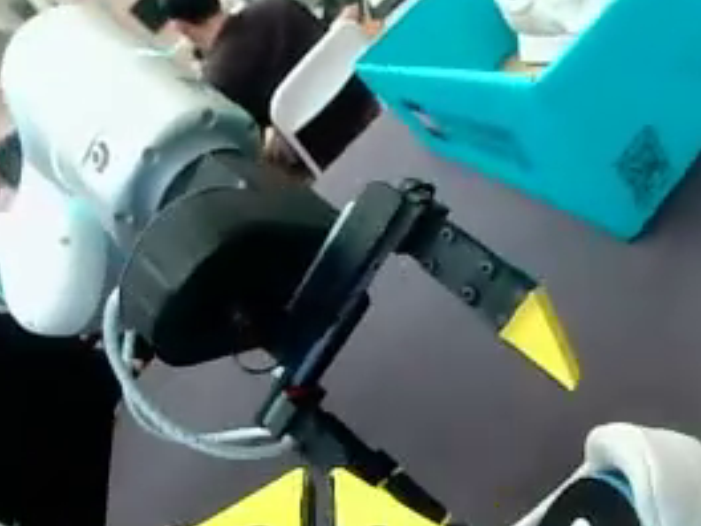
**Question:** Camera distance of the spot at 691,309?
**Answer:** 289 mm.

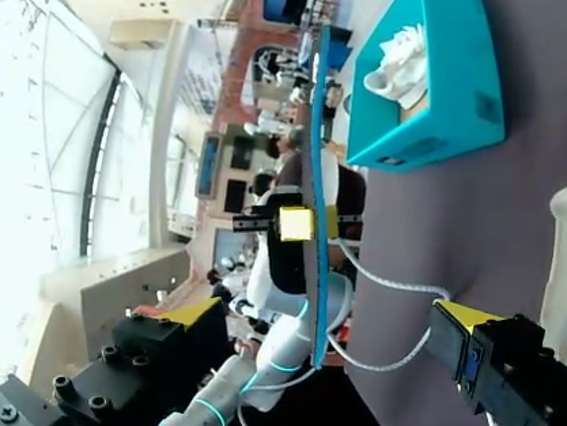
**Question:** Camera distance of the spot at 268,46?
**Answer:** 5791 mm.

